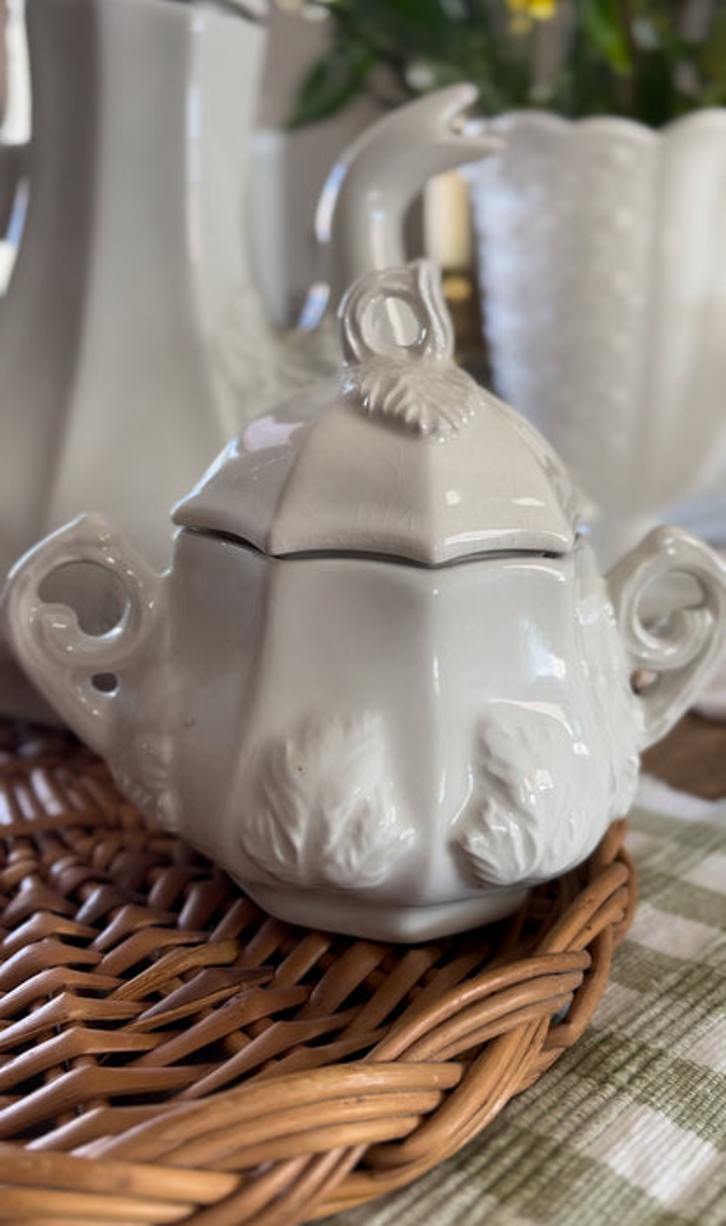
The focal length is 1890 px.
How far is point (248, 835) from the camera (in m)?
0.455
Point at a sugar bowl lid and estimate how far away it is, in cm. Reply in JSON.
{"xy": [390, 453], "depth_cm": 45.7}
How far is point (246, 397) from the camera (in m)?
0.610
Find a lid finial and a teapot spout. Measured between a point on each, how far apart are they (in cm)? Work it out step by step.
Lid finial: at (400, 360), depth ≈ 48.2 cm
Teapot spout: at (388, 187), depth ≈ 59.3 cm
Offset in the image plane ≈ 6.9 cm
Depth offset = 59.3 - 48.2 = 11.1 cm
Distance = √(offset in the image plane² + depth offset²) = √(6.9² + 11.1²) = 13.1 cm
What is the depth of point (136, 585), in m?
0.489
